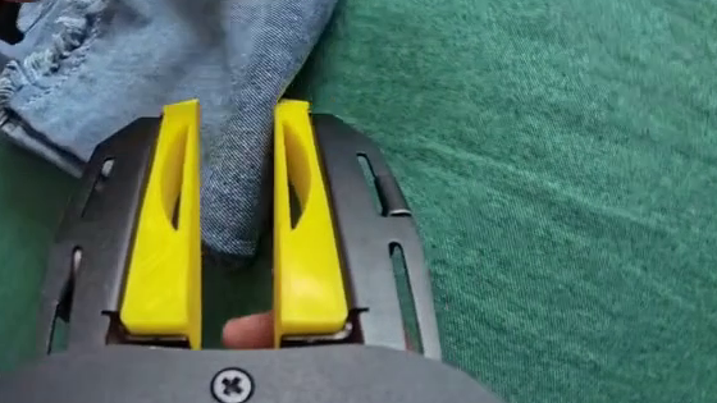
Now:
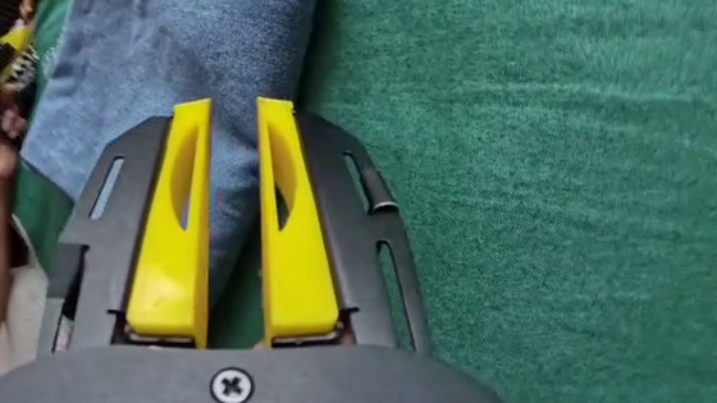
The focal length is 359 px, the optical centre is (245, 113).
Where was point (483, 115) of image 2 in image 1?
[422, 175]
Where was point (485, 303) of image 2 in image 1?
hidden
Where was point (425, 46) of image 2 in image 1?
[385, 86]
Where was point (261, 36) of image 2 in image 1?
moved
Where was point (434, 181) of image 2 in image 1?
hidden
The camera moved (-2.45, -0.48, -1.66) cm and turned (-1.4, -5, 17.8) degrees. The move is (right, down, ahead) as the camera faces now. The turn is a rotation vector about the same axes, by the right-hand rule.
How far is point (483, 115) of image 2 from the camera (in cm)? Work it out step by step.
In image 1: (422, 175)
Lens distortion: too large to triangulate
Depth by eye: about 16.9 cm
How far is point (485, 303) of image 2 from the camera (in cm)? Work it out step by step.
In image 1: hidden, so can't triangulate
Depth by eye: about 14.5 cm
